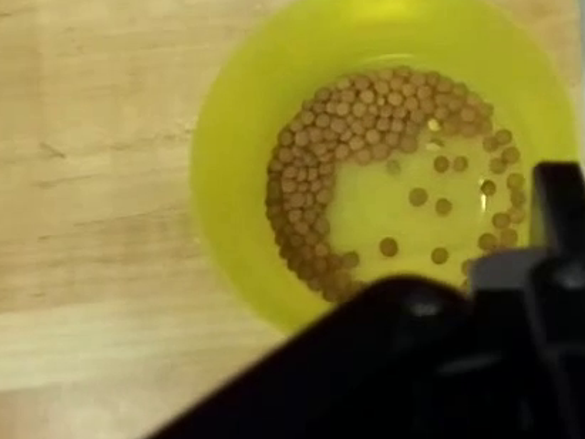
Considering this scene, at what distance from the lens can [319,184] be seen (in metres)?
0.354

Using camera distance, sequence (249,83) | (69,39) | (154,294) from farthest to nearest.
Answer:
(69,39)
(154,294)
(249,83)

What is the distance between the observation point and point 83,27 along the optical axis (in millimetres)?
396

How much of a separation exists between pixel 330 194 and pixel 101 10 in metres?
0.116

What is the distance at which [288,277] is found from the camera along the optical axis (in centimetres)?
34.6

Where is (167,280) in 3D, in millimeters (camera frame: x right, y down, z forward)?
(-41, 20, 368)

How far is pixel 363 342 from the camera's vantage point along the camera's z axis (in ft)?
0.373

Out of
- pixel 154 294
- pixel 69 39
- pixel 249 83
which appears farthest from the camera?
pixel 69 39

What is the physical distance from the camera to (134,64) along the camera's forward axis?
1.273 feet

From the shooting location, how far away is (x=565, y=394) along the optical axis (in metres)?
0.097

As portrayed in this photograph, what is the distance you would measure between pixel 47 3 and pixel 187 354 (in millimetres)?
143

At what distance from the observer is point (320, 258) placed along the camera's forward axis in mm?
349

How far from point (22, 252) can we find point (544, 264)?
0.285m

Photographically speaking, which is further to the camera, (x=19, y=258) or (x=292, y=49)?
(x=19, y=258)

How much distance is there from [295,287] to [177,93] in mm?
87

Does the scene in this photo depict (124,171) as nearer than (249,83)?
No

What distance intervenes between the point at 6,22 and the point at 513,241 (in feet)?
0.678

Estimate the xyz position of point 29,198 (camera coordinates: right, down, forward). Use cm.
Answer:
(-9.2, -0.8, 39.1)

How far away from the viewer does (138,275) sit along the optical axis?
372 mm

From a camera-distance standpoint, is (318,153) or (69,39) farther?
(69,39)

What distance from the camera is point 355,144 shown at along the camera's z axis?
1.159 ft

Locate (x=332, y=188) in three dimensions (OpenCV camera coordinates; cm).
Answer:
(1.4, -1.0, 35.2)

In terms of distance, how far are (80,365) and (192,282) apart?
0.046 meters
